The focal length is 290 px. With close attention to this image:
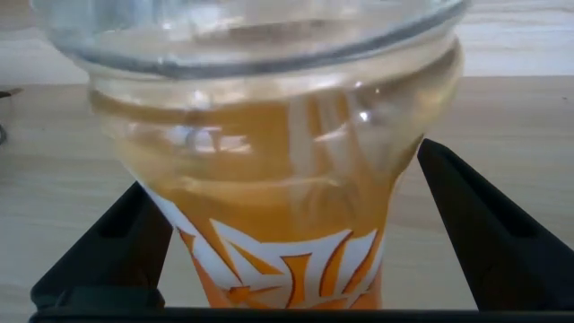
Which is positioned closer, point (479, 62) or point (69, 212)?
point (69, 212)

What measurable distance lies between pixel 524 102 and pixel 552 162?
0.109 m

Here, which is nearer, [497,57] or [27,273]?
[27,273]

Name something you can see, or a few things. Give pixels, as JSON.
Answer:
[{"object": "bottle", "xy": [278, 179]}]

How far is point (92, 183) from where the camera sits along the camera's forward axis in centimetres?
28.6

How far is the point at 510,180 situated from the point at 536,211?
0.108ft

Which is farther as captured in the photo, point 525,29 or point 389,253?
point 525,29

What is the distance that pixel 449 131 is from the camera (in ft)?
0.961

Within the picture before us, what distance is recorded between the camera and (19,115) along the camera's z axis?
1.466 feet

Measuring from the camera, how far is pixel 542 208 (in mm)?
208

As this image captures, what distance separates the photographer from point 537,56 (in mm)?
352

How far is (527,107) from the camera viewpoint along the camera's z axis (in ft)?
1.029

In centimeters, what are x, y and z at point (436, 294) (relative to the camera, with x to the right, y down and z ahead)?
(8.6, 7.6, 16.8)

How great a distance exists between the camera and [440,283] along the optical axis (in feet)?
0.566

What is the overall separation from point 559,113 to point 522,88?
5.9 cm

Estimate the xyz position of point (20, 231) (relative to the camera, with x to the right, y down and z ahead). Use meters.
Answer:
(-0.222, 0.058, 0.243)

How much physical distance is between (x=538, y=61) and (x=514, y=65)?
24 millimetres

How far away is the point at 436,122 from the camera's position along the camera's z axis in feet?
1.003
